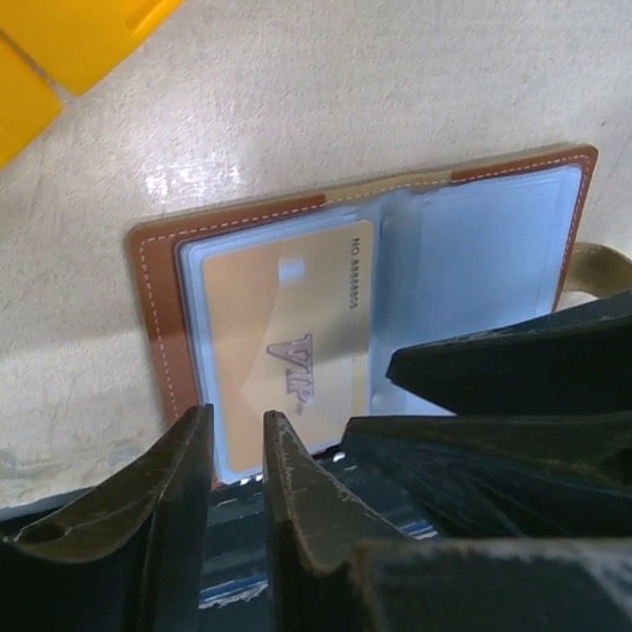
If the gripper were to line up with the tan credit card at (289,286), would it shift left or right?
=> right
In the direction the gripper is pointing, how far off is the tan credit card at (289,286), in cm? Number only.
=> 4.4
